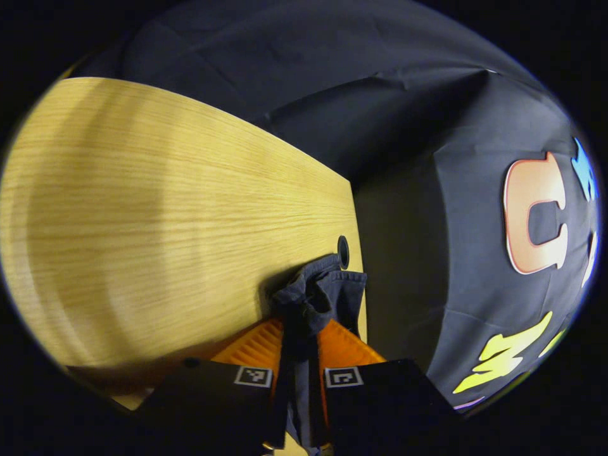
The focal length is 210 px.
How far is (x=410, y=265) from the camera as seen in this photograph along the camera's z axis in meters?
0.374

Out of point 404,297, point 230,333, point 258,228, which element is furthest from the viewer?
point 404,297

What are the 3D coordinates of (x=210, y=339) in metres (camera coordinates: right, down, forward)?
(-0.049, 0.065, 0.082)

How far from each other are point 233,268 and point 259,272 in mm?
25

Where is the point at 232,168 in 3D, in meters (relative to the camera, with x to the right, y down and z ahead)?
(-0.047, -0.045, 0.123)

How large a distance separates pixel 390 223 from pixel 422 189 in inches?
4.27

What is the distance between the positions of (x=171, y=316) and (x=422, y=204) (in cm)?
42.4

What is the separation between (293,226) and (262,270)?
6.4cm

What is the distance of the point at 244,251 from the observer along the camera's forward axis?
0.122 metres

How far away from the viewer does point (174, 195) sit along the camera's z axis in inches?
3.29

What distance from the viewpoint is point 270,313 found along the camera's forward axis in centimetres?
13.0

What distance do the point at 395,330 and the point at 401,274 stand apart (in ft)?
0.539

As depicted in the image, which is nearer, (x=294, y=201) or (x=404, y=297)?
(x=294, y=201)

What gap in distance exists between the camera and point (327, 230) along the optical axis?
26.3 cm

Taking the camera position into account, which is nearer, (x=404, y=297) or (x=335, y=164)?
(x=404, y=297)

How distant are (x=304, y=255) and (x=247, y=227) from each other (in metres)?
0.080

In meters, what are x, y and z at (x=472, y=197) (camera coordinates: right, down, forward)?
(0.338, -0.073, 0.299)

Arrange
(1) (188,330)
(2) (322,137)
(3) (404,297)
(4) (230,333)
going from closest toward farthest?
(1) (188,330) < (4) (230,333) < (3) (404,297) < (2) (322,137)

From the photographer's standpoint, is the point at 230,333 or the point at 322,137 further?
the point at 322,137

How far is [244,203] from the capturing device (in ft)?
0.419

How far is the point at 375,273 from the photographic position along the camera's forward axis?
16.73 inches

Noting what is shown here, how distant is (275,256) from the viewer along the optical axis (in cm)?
15.1

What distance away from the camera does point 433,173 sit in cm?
33.6
